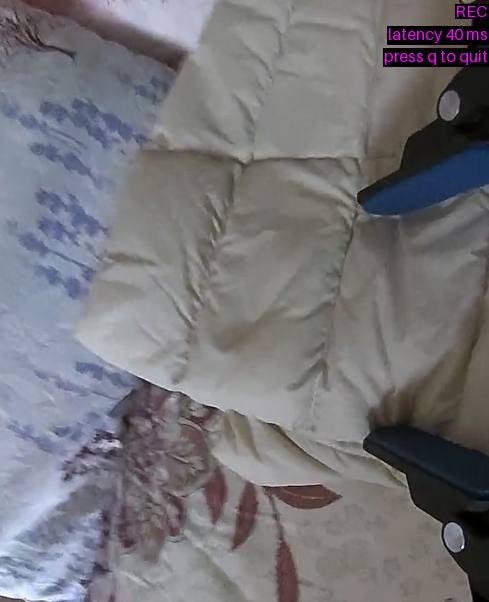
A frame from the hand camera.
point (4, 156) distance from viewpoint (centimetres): 19
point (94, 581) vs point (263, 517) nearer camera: point (263, 517)
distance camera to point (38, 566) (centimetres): 20
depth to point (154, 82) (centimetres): 23
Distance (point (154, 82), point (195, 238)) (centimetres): 15
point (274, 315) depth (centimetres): 13
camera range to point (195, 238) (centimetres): 14
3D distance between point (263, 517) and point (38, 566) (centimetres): 16
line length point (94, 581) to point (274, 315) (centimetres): 23
